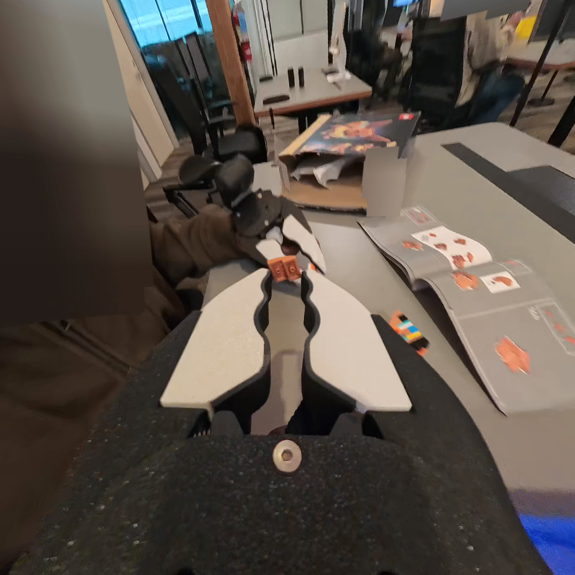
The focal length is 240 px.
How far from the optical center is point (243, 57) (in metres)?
2.256

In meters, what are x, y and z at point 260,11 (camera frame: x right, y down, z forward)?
(-0.502, -5.046, 4.416)

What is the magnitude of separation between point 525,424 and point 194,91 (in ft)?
6.409

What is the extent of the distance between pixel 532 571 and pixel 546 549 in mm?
242

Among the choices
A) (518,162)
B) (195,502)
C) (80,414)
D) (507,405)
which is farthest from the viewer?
(518,162)

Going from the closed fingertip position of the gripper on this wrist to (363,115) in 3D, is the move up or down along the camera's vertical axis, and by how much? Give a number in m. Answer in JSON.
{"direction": "up", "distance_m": 0.453}

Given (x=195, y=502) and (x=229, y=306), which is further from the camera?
(x=229, y=306)

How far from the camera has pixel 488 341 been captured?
262mm

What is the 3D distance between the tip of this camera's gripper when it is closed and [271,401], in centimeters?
18.8

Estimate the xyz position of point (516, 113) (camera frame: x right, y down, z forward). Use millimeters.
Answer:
(1384, -1053, 1461)

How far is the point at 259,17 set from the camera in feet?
14.659

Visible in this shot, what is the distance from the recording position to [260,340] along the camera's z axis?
0.269ft

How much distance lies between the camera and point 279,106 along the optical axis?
153.8cm

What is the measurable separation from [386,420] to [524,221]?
1.711ft

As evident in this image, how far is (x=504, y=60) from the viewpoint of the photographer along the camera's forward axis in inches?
65.39

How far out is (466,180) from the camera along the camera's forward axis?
503mm

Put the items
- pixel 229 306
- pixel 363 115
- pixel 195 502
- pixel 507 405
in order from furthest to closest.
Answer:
pixel 363 115 > pixel 507 405 > pixel 229 306 > pixel 195 502

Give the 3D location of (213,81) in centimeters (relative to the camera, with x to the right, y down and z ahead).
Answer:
(-104.7, -289.8, 339.5)

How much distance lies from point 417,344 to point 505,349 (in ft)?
0.313

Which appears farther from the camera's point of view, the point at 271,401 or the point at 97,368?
the point at 271,401

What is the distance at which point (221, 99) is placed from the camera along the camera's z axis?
11.390 feet

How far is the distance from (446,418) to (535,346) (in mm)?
298

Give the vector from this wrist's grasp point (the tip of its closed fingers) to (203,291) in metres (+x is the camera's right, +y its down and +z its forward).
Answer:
(-0.157, 0.016, 0.306)

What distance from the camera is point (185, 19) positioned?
3941 mm

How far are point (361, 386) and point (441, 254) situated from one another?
0.354 meters

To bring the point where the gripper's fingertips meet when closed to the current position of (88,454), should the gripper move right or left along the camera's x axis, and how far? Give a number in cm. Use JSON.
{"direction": "left", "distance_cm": 4.3}

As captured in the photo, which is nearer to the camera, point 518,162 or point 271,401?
point 271,401
